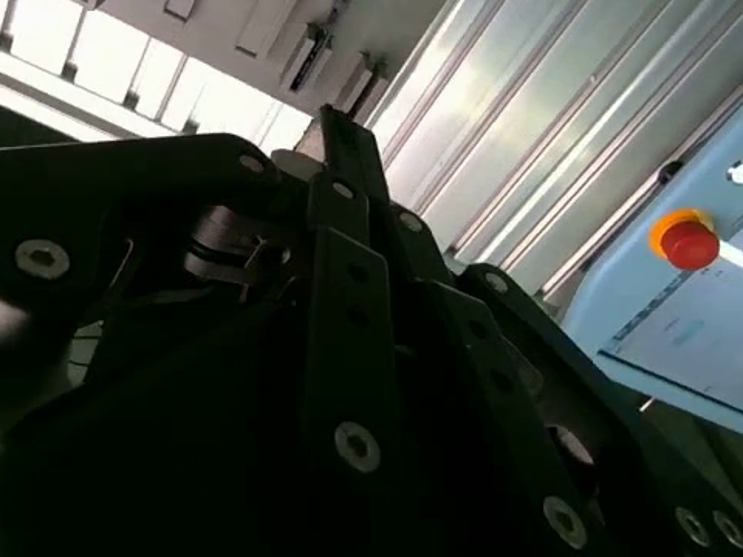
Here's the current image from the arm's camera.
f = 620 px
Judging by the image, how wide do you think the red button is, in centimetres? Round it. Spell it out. three centimetres
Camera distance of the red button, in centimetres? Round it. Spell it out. thirty-six centimetres
